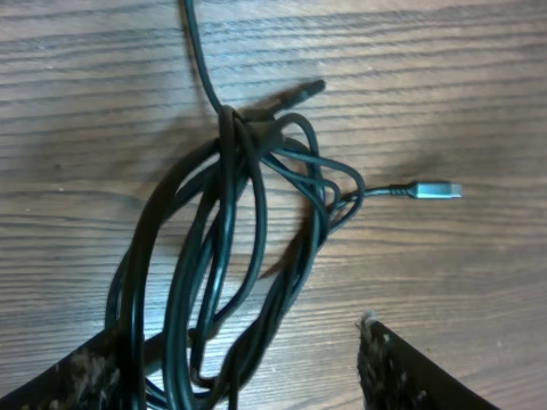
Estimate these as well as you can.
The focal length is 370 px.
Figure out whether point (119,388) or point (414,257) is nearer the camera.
Point (119,388).

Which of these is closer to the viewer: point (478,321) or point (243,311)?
Point (243,311).

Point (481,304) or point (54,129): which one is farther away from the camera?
Point (481,304).

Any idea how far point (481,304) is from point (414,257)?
About 83 millimetres.

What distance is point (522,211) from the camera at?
About 278 millimetres.

